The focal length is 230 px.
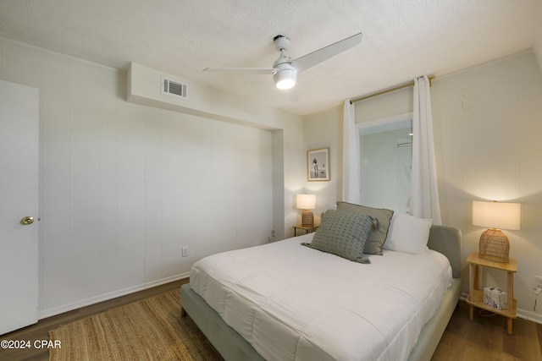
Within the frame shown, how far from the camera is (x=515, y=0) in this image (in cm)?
158

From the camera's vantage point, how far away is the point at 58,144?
7.20 ft

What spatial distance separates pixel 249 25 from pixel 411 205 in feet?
8.61

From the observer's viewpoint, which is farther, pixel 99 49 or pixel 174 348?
pixel 99 49

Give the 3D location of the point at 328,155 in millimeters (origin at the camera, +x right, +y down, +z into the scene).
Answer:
(947, -421, 3793)

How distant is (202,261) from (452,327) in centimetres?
226

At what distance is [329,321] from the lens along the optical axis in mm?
1128

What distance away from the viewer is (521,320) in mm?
2100

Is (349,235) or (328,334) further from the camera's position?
(349,235)

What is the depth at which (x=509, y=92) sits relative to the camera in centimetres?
226

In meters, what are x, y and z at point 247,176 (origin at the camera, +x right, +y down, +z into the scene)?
(-0.37, -0.07, 3.68)

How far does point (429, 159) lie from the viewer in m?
2.61

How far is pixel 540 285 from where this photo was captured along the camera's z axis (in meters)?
2.08

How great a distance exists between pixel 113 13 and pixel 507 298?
391 cm

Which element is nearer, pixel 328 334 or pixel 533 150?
pixel 328 334

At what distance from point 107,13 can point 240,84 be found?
1.45 meters

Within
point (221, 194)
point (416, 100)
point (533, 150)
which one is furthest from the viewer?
point (221, 194)

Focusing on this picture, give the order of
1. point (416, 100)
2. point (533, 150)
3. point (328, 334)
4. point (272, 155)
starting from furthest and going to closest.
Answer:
point (272, 155), point (416, 100), point (533, 150), point (328, 334)

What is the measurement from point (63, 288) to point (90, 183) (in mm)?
1035

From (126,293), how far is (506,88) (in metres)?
4.53

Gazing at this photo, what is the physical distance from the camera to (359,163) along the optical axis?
3.40m

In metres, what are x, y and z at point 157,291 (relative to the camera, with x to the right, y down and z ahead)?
(-1.31, 1.28, 2.65)

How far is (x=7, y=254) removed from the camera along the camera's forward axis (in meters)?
1.87
